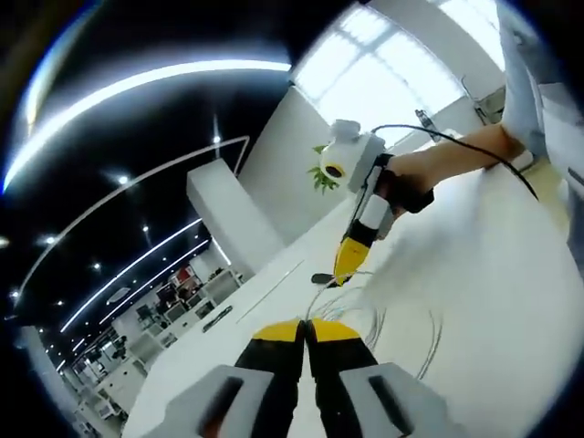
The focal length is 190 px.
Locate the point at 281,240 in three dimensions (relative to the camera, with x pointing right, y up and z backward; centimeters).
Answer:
(-30.7, -15.6, -296.2)

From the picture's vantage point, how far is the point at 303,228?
3.550m

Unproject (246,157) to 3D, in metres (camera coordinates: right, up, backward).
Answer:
(-1.131, 1.509, -3.687)

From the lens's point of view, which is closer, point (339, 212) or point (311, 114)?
point (339, 212)

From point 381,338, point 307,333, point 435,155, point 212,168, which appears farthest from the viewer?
point 212,168

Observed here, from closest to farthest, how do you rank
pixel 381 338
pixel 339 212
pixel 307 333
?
pixel 307 333 < pixel 381 338 < pixel 339 212

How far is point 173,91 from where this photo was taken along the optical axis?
4.424 feet

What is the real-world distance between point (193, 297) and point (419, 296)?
3.348 m

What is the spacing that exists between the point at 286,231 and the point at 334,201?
56.96 inches

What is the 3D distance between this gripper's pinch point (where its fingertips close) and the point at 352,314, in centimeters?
8.9

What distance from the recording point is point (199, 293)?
2.722 m

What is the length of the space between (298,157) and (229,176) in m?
1.171

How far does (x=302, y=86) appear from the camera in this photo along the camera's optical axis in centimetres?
219.7

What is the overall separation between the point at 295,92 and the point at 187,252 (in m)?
4.622

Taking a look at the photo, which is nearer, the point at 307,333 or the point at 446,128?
the point at 307,333

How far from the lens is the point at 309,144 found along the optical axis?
2622mm

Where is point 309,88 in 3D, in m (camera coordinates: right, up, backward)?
(0.116, 1.973, -2.166)

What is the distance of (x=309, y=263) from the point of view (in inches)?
19.53

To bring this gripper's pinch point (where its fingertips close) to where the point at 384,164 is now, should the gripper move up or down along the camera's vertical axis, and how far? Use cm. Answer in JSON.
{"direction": "up", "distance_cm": 12.4}

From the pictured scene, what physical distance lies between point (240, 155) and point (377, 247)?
3813mm

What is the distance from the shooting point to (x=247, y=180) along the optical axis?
4021 millimetres

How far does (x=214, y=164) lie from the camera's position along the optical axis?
9.412 ft

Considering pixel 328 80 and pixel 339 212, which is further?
pixel 328 80

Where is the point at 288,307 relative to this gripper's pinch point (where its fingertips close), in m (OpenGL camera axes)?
(-0.018, -0.076, -0.172)

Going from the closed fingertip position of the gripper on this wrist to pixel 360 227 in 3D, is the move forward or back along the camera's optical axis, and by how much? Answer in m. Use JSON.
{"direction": "forward", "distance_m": 0.056}

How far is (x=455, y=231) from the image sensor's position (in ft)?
0.561

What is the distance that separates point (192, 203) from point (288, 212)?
178.2 cm
